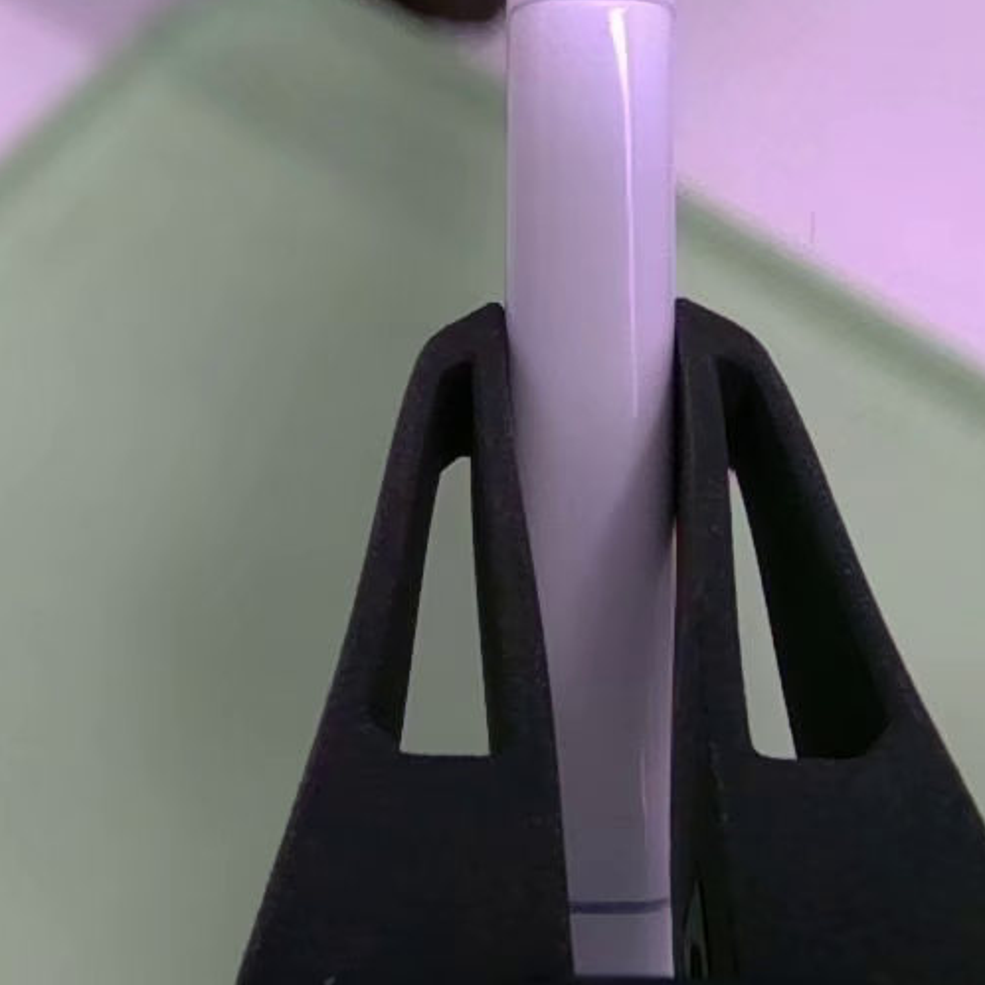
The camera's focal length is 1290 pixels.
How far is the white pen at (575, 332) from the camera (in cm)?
11.8
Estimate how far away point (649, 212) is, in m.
0.118
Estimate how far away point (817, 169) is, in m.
0.303
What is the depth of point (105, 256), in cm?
28.7
